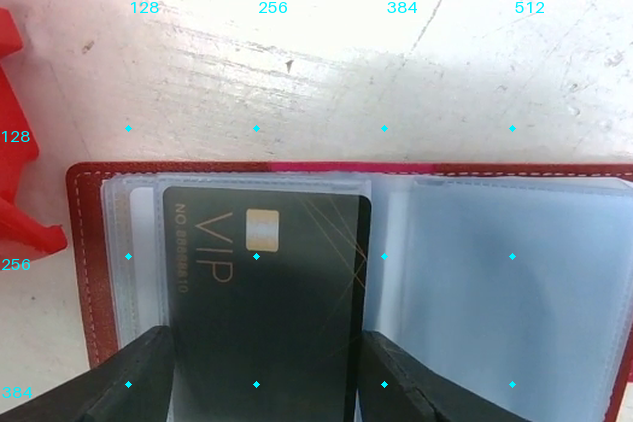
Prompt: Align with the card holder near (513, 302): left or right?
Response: Right

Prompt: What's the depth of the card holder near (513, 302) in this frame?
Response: 13.8 cm

